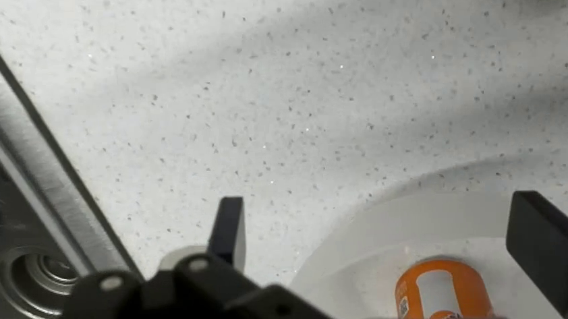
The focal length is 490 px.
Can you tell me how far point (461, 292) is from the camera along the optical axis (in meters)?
0.290

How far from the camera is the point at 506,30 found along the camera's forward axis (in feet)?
0.806

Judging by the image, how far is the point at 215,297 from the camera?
10.1 centimetres

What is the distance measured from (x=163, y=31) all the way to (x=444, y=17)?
0.478ft

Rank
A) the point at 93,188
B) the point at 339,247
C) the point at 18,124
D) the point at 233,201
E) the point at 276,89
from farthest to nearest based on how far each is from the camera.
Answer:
the point at 93,188, the point at 18,124, the point at 276,89, the point at 339,247, the point at 233,201

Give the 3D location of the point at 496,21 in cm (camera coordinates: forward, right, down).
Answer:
(24.4, 10.5, -6.9)

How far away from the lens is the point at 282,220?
12.48 inches

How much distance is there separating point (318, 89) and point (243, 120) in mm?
48

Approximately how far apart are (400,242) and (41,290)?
1.694 feet

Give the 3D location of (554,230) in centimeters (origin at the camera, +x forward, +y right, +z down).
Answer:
(13.0, 7.2, 1.9)

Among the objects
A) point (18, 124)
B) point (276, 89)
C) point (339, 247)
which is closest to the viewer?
point (339, 247)

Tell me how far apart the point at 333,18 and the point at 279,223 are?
5.29 inches

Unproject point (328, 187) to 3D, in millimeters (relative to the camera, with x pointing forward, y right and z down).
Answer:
(301, 27, 17)

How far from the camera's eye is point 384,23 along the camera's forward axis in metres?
0.250

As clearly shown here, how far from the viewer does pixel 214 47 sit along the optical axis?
0.870 ft

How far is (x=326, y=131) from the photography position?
283mm

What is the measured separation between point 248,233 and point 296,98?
3.98 inches

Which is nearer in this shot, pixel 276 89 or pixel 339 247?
pixel 339 247

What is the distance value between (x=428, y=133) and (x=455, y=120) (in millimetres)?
16

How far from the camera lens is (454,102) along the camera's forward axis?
0.267m

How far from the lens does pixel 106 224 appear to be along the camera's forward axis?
1.103 ft

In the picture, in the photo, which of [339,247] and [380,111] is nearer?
[339,247]

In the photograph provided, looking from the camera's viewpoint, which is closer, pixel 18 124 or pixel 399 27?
pixel 399 27
